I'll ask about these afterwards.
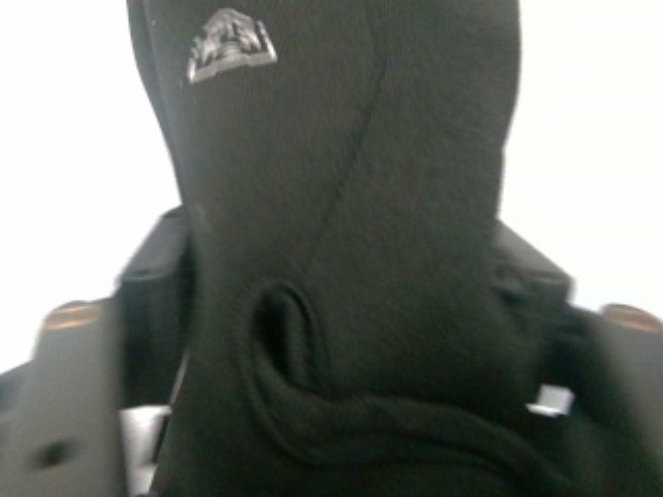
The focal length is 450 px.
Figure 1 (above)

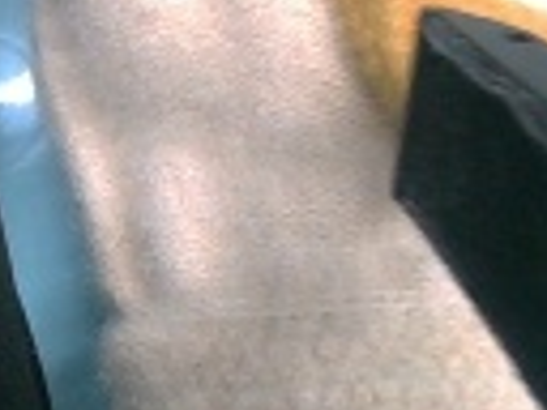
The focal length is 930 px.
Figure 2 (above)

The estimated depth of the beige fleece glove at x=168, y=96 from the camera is 5 inches.
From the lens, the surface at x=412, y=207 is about 4 inches away.
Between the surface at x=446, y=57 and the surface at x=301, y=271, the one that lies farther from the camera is the surface at x=301, y=271.
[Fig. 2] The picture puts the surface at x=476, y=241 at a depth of 4 inches.
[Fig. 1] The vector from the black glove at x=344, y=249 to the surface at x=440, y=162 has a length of 1 inch.
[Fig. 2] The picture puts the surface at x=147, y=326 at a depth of 5 inches.
